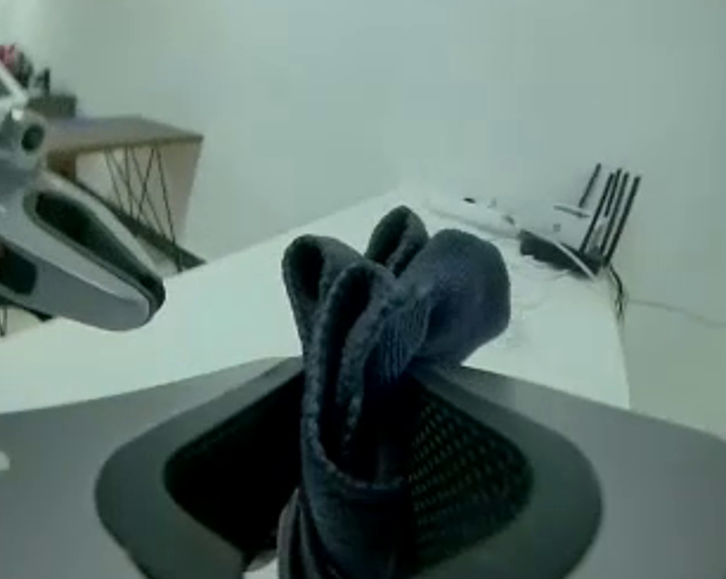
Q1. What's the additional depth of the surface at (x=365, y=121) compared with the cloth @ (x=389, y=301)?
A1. Close to 937 millimetres.

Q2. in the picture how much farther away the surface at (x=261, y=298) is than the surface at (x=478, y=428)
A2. It's 406 millimetres farther away.

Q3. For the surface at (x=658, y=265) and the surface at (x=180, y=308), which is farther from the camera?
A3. the surface at (x=658, y=265)

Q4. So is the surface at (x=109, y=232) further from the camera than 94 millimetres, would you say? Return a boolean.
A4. true

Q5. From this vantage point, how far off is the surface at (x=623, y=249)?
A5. I'd say 852 millimetres.

